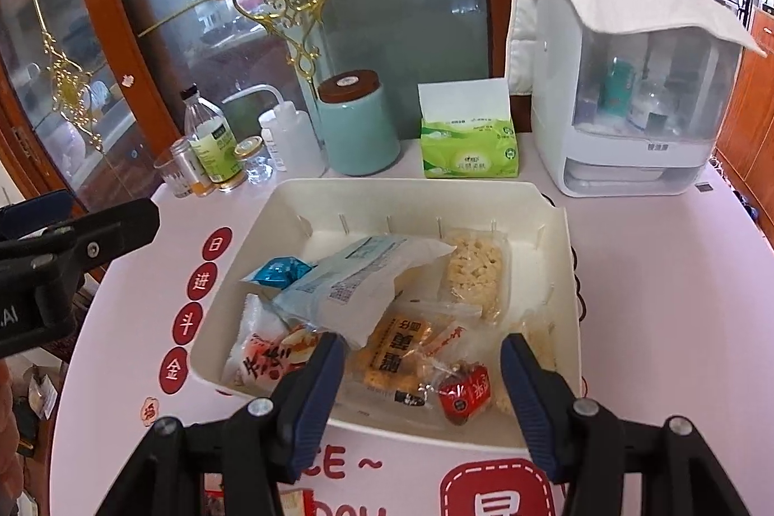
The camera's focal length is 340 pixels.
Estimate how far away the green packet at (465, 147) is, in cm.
45.0
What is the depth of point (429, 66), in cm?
49.2
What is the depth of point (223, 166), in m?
0.49
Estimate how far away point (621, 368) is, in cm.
28.1
